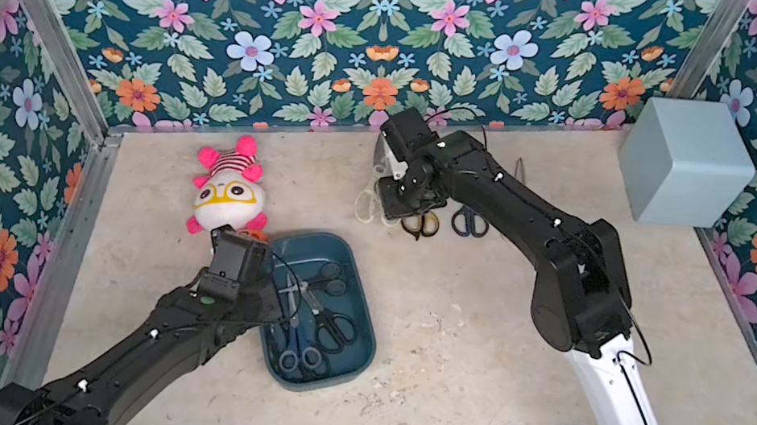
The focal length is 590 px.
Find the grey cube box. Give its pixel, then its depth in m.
(684, 162), 0.967 m
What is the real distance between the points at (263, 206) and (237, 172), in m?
0.085
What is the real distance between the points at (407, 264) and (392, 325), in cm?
12.5
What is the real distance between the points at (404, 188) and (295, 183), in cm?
32.1
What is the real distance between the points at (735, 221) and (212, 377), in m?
0.934
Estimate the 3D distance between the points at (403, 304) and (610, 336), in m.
0.394
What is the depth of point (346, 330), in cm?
94.8
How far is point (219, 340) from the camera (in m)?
0.644
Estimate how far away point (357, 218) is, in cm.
99.1
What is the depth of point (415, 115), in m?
0.840
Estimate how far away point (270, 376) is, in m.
0.834
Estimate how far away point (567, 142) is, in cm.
123.8
